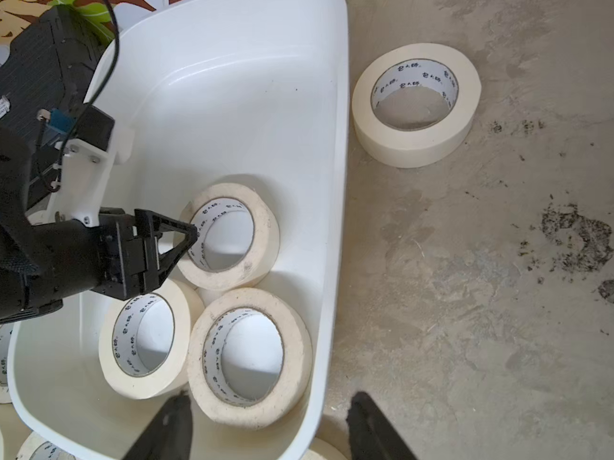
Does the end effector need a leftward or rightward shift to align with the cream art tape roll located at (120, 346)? Easy: left.
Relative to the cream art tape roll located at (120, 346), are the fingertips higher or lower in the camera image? In the camera image, the fingertips appear lower than the cream art tape roll located at (120, 346).
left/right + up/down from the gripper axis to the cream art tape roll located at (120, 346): You'd move 16.2 centimetres to the left and 17.7 centimetres down.
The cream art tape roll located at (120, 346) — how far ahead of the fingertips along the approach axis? 20.0 centimetres.
